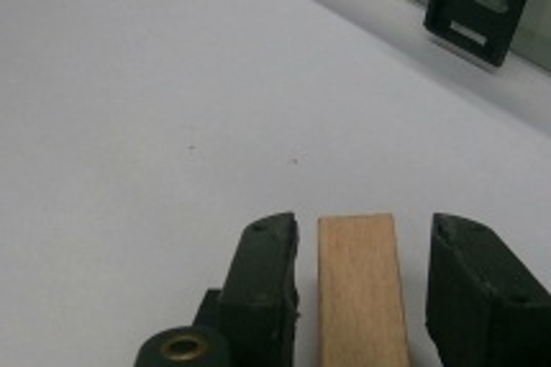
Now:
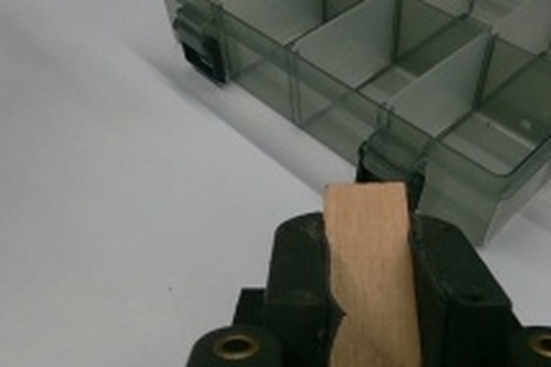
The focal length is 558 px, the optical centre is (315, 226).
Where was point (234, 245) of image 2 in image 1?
[270, 96]
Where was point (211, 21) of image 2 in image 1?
out of view
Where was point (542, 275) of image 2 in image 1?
out of view
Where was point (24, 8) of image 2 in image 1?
out of view
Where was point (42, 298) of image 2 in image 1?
[22, 163]
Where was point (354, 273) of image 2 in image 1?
moved
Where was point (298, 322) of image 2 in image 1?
on the gripper
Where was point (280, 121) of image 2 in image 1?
out of view
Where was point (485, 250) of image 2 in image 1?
out of view
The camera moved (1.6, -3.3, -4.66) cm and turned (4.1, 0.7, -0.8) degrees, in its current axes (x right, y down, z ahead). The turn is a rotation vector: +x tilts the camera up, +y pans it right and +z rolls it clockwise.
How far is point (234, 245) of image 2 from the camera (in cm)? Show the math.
In image 1: (270, 96)
Lens distortion: small
Without the rotation = (270, 96) rotated by (-4.1, -0.7, 0.8) degrees = (265, 137)
Disparity in y = 137 - 245 = -108 px
Pixels from centre = 137 - 226 = -89 px
Depth = (focal length · move down - pixels from centre · move ahead) / disparity = (558 · (-3.3) - (-89) · (-4.66)) / (-108) = (-1841.4 - 414.74) / (-108) = -2256.14 / (-108) = 20.9 cm
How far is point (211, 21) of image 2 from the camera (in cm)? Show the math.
In image 1: out of view, so can't triangulate
Depth by eye ≈ 24.1 cm
